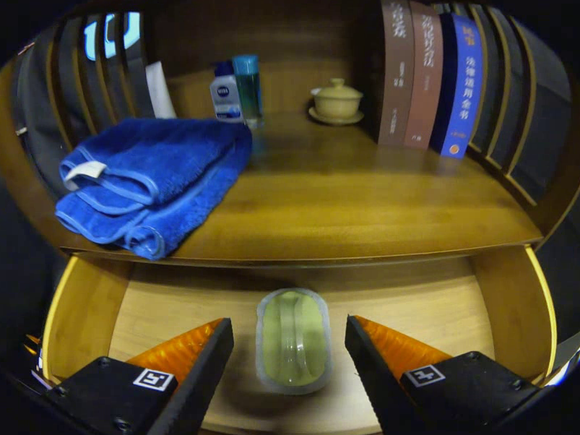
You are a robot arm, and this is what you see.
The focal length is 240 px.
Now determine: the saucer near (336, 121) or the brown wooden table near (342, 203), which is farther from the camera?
saucer

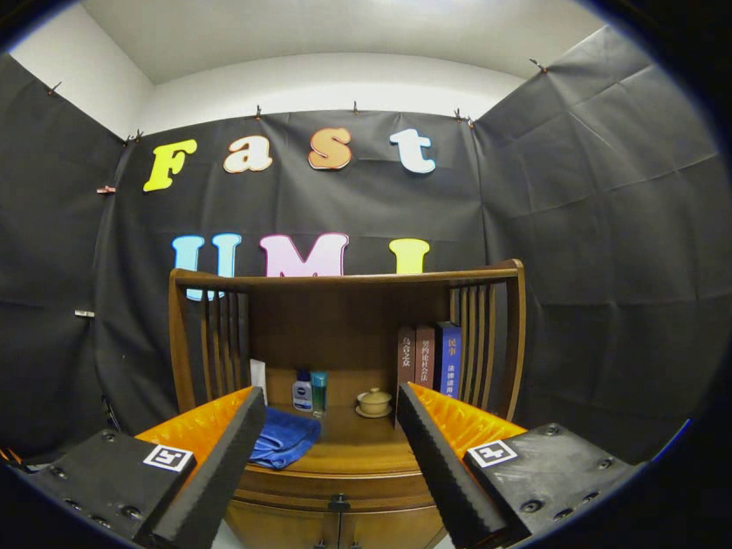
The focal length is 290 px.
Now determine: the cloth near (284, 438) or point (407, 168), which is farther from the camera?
point (407, 168)

